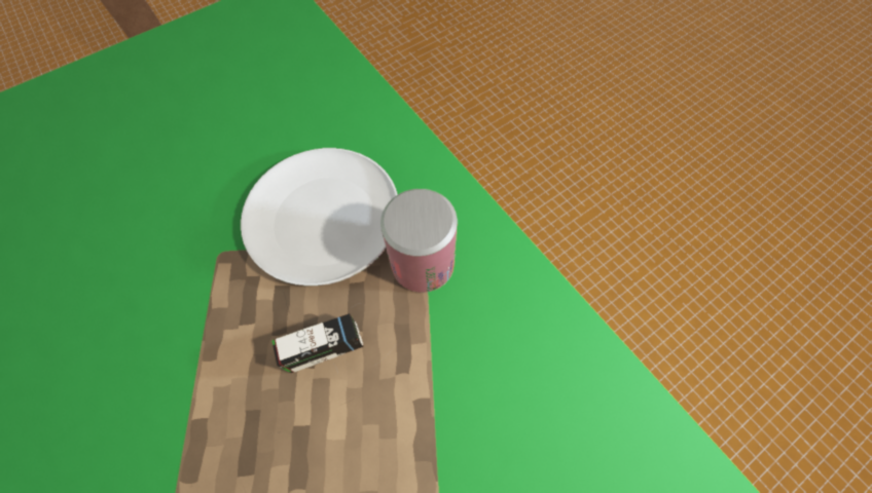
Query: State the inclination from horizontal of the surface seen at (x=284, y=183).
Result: Roughly 23 deg.
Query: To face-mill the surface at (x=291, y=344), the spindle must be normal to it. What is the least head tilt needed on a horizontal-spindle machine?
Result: Roughly 90 deg.
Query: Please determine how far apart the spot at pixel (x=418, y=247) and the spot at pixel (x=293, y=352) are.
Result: Roughly 6.4 in.
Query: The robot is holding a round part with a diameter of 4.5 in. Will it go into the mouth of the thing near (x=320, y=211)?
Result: Yes.
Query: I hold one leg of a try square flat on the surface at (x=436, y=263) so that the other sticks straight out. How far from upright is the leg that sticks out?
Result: Roughly 90 deg.
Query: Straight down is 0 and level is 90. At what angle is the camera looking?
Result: Roughly 26 deg.
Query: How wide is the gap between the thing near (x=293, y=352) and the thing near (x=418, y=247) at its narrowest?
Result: Roughly 2.6 in.
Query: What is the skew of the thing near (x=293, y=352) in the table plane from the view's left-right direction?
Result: Roughly 20 deg.
